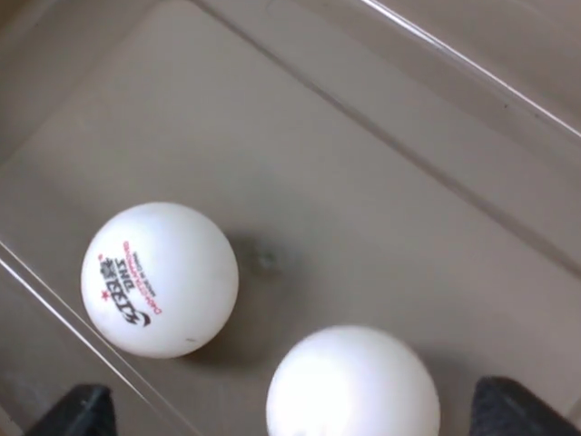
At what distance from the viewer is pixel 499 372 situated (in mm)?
211

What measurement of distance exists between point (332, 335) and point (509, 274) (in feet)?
0.201

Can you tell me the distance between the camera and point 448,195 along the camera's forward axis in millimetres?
229

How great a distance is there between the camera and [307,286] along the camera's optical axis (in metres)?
0.226

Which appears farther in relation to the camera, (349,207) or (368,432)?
(349,207)

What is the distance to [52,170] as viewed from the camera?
248 millimetres

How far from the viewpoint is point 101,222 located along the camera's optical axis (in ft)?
0.787

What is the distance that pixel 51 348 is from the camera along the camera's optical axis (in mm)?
229

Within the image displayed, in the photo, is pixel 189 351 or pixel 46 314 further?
pixel 46 314

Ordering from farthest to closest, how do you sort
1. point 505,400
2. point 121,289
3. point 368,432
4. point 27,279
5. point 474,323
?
point 27,279 > point 474,323 > point 121,289 > point 368,432 > point 505,400

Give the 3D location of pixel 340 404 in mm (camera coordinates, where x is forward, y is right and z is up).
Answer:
(168, 10, -38)

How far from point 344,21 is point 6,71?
0.109 m

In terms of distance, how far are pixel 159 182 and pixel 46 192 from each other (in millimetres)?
35

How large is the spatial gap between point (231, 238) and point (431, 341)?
62 mm

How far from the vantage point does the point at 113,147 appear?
0.248 metres

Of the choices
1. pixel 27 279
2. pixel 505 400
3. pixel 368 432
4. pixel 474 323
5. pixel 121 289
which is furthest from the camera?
pixel 27 279

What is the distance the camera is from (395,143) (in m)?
0.236

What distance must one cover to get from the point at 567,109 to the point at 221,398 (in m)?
0.123

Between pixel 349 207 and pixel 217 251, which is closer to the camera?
pixel 217 251

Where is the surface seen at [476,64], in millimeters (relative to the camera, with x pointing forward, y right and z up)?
(241, 54, 44)

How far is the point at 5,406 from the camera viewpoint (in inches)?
8.86

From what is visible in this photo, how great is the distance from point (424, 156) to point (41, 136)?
0.117m

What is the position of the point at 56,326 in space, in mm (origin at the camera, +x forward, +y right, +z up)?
(231, -66, -31)
